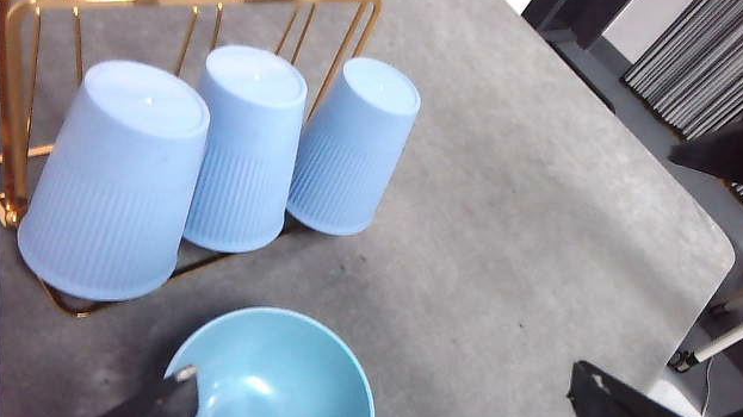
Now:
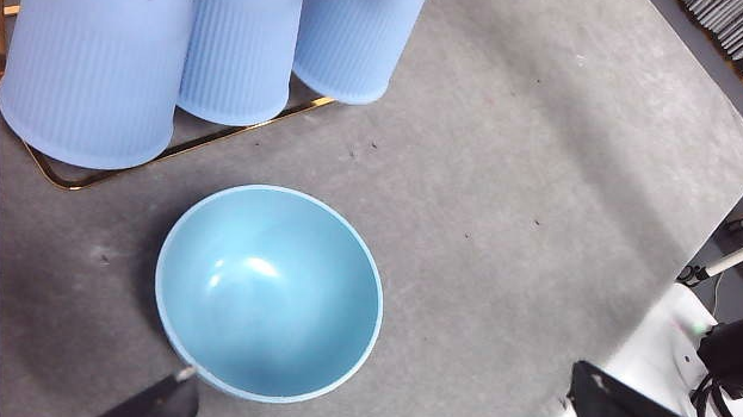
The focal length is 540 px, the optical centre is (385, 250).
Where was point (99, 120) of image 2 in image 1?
[112, 258]
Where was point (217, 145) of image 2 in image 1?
[217, 266]
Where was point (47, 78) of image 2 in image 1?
[67, 223]
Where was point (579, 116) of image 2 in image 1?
[553, 221]
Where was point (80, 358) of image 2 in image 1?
out of view
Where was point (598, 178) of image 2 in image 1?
[575, 279]
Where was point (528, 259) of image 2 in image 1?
[515, 362]
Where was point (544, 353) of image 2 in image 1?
out of view
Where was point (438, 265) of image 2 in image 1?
[427, 372]
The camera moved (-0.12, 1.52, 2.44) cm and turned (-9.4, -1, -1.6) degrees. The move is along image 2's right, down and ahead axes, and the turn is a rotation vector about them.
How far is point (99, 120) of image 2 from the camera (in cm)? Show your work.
Match in image 1: (112, 258)
Lens distortion: small
With the camera's turn undone = (112, 258) rotated by (9.4, 1, 1.6) degrees = (122, 162)
Parallax in y = 162 - 120 = 42 px
Pixels from centre = 162 - 250 = -88 px
Depth = (focal length · move down - pixels from centre · move ahead) / parallax = (540 · 1.52 - (-88) · 2.44) / 42 = (820.8 - (-214.72)) / 42 = 1035.52 / 42 = 24.7 cm
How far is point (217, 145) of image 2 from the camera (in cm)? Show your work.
Match in image 1: (217, 266)
Lens distortion: small
With the camera's turn undone = (217, 266) rotated by (9.4, 1, 1.6) degrees = (227, 173)
Parallax in y = 173 - 145 = 28 px
Pixels from centre = 173 - 250 = -77 px
Depth = (focal length · move down - pixels from centre · move ahead) / parallax = (540 · 1.52 - (-77) · 2.44) / 28 = (820.8 - (-187.88)) / 28 = 1008.68 / 28 = 36.0 cm
